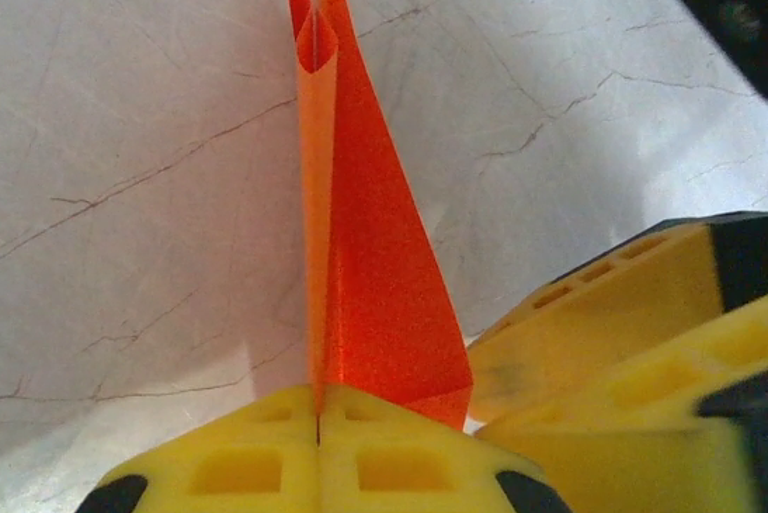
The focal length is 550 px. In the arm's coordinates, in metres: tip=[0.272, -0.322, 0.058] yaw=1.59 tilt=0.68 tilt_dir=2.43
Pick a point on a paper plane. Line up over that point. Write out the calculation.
Paper plane: pixel (364, 263)
Spot straight below the gripper: (237, 366)
Gap right in the image ≈ 0.021 m
Gap up in the image ≈ 0.024 m
Image right, in the arm's axes = (cos(yaw), sin(yaw)) = (cos(1.59), sin(1.59)) = (-0.019, 1.000)
Image up, in the arm's axes = (-sin(yaw), cos(yaw)) = (-1.000, -0.019)
Move = gap right × image right + gap up × image up = 0.021 × (-0.019, 1.000) + 0.024 × (-1.000, -0.019) = (-0.024, 0.021) m
New position = tip + move = (0.272, -0.322) + (-0.024, 0.021) = (0.248, -0.301) m
Length of the move = √((-0.024)² + 0.021²) = 0.032 m
Lined up before the move (within 0.02 m)? 0.032 ≥ 0.02, so no
